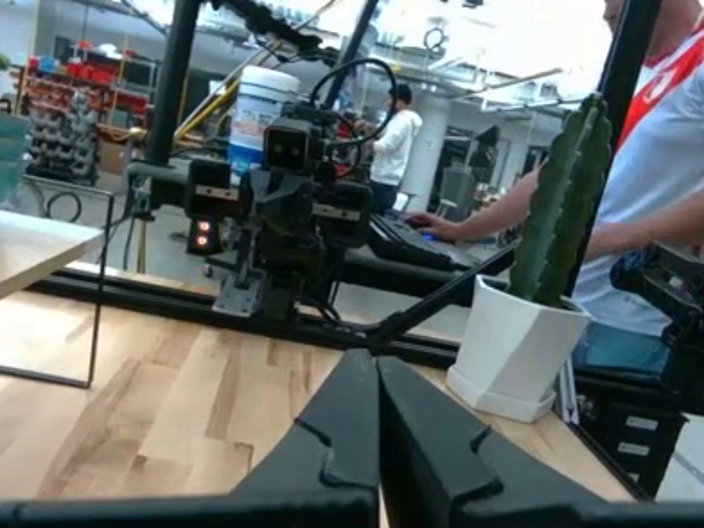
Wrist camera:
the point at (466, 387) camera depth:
32.0 in.
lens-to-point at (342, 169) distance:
24.6 in.
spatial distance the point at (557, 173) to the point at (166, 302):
22.3 in.
